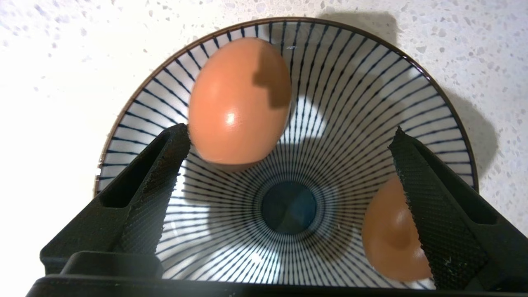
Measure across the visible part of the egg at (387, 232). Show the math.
Real span ≈ 4.0 cm
Opposite edges: (375, 195), (404, 281)
Apparent span = √((404 - 375)² + (281 - 195)²) = 91 px
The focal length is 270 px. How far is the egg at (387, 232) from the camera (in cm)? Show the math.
Distance = focal length · real span / apparent span = 270 · 4.0 / 91 = 11.9 cm
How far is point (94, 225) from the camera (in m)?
0.068
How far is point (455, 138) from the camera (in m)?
0.131
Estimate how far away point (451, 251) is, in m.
0.078
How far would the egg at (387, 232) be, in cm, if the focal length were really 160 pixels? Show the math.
Distance = focal length · real span / apparent span = 160 · 4.0 / 91 = 7.0 cm
